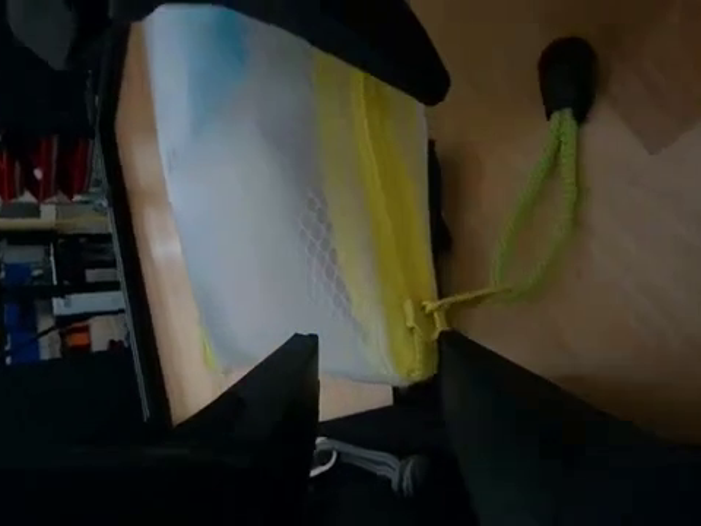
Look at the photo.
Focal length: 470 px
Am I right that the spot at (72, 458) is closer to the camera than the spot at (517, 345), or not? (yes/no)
yes
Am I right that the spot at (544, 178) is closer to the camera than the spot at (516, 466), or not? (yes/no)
no
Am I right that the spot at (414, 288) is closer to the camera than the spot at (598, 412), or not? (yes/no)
no
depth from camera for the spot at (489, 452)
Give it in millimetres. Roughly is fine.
approx. 78 mm
